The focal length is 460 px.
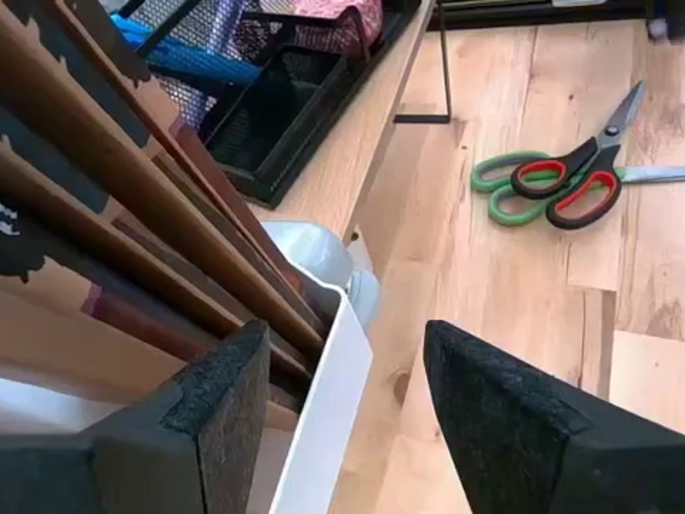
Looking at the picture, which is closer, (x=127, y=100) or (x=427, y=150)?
(x=127, y=100)

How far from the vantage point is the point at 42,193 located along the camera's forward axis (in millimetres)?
63

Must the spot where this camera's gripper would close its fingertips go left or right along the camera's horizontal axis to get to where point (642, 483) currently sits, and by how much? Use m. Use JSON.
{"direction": "right", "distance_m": 0.029}

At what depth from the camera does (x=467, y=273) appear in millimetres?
394

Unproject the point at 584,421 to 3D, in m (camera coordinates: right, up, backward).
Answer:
(0.032, -0.022, -0.063)

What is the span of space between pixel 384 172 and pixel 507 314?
18.9 centimetres

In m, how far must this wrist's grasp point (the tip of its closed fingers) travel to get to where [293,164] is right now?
0.191

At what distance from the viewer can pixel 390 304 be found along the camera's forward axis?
0.397m

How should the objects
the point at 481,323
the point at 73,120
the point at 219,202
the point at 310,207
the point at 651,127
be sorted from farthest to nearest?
the point at 651,127, the point at 481,323, the point at 310,207, the point at 219,202, the point at 73,120

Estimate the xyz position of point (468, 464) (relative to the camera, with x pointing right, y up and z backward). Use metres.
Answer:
(0.023, -0.038, -0.086)

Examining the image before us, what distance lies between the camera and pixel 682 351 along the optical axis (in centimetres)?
32.6

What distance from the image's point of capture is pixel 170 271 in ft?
0.299

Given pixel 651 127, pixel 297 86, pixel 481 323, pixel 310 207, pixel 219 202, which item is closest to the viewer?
pixel 219 202

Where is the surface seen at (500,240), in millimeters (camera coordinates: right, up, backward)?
(133, 14, -403)

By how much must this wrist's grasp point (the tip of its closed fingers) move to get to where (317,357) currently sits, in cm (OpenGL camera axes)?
(-1.2, -1.7, -6.1)

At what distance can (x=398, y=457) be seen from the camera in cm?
33.2

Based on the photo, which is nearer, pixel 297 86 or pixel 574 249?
pixel 297 86

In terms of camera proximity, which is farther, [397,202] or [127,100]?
[397,202]

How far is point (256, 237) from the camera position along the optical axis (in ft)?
0.395

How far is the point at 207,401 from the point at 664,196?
0.432 metres

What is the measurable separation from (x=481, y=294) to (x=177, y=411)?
0.346m

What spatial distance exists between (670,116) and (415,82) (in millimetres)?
241

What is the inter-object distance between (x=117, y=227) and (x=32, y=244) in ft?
0.052

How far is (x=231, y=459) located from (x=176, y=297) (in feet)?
0.128

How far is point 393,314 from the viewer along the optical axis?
1.280 ft

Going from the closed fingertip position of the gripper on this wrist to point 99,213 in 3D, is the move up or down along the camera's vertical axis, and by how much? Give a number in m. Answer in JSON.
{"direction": "up", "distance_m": 0.027}

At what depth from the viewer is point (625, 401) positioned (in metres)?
0.319
